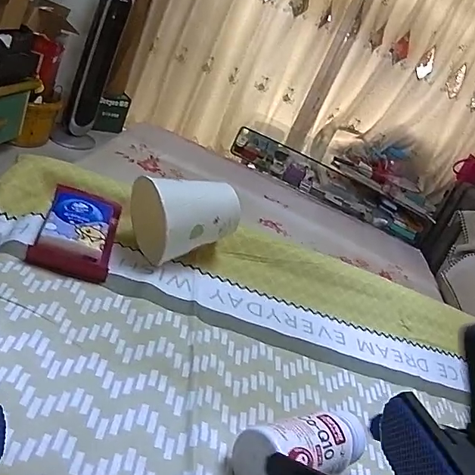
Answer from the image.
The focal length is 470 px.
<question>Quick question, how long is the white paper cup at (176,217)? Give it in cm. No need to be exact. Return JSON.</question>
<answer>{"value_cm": 9}</answer>
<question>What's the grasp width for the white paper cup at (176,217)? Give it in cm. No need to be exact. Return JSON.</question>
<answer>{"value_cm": 6}</answer>
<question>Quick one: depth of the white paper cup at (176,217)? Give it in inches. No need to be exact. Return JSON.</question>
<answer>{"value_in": 14}</answer>
